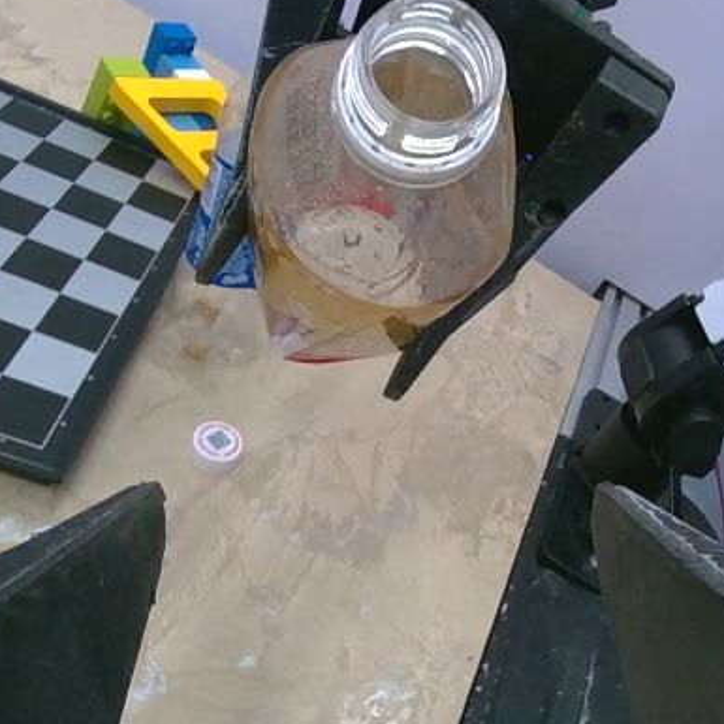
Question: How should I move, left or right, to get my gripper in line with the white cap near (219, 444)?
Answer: left

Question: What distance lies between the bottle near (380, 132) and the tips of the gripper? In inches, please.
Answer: approximately 2.8 in

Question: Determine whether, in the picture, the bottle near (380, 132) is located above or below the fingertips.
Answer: above

